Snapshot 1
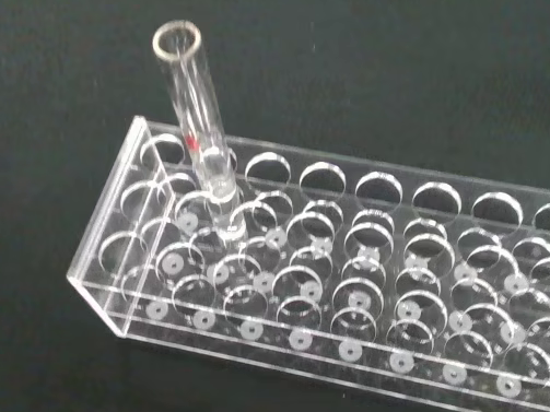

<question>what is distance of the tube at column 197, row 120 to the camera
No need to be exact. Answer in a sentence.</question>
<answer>It's 25 cm away.</answer>
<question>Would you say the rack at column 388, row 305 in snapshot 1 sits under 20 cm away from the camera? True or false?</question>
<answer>false</answer>
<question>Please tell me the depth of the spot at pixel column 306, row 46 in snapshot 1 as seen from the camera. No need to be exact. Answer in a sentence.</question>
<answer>That's 41 cm.</answer>
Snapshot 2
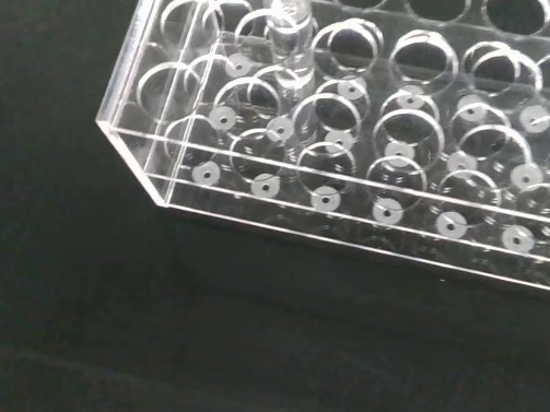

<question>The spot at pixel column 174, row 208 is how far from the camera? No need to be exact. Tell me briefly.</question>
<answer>Depth: 26 cm.</answer>
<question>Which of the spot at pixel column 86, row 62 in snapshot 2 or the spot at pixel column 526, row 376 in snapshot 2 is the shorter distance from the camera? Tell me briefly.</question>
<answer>The spot at pixel column 526, row 376 in snapshot 2.</answer>
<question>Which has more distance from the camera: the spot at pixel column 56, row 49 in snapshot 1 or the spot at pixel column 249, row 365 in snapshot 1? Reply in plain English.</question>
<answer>Looks like the spot at pixel column 56, row 49 in snapshot 1.</answer>
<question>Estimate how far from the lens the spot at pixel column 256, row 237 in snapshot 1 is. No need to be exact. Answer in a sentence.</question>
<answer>That's 34 cm.</answer>
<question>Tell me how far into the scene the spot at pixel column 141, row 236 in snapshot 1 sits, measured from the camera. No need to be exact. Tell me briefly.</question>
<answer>32 cm from the camera.</answer>
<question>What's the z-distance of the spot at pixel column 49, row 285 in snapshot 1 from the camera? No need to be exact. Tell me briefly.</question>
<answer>Roughly 34 cm from the viewpoint.</answer>
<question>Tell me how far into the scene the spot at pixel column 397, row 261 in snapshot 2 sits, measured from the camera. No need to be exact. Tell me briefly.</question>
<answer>25 cm or so.</answer>
